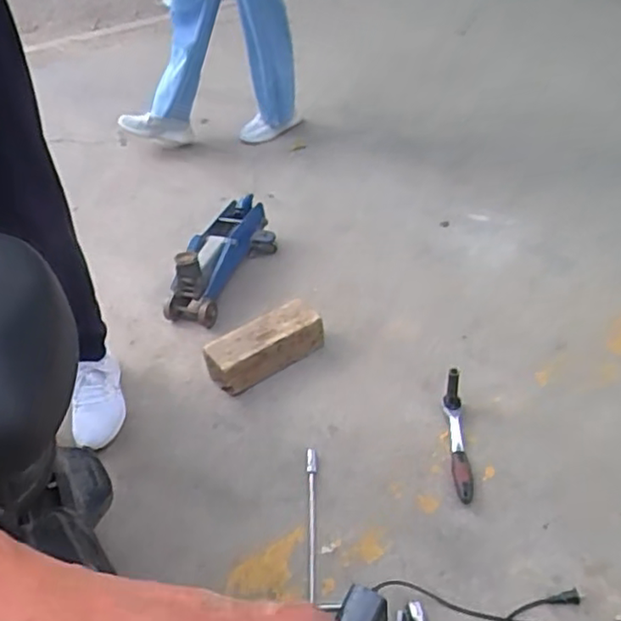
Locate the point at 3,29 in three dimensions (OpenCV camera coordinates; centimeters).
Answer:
(-43.1, -39.5, 90.8)

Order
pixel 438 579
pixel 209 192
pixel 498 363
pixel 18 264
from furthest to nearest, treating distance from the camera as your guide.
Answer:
pixel 209 192
pixel 498 363
pixel 438 579
pixel 18 264

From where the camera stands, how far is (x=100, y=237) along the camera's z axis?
180.5cm

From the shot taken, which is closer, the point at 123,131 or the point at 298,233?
the point at 298,233

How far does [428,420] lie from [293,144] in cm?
124.8

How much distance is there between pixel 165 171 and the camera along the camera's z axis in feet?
6.95

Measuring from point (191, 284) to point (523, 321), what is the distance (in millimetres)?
745

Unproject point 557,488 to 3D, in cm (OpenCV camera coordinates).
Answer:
(42.6, 30.6, 111.2)

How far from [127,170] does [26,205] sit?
1076 mm

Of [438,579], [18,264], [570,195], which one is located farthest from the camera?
[570,195]

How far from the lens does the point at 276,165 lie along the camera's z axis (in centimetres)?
209.6

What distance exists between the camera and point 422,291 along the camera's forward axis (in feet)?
4.99

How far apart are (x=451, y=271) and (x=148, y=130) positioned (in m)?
1.12

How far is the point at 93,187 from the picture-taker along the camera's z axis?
1.99m

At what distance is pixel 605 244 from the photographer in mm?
1556

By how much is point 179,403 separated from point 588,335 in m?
0.87

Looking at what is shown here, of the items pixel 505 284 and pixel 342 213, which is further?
pixel 342 213

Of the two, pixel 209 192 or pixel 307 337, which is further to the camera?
pixel 209 192

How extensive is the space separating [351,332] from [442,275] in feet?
0.97

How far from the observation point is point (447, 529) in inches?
42.29

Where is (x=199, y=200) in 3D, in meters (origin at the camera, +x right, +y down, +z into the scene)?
(-0.343, -0.341, 2.004)

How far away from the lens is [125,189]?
2.00m

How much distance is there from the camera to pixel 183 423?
4.217ft
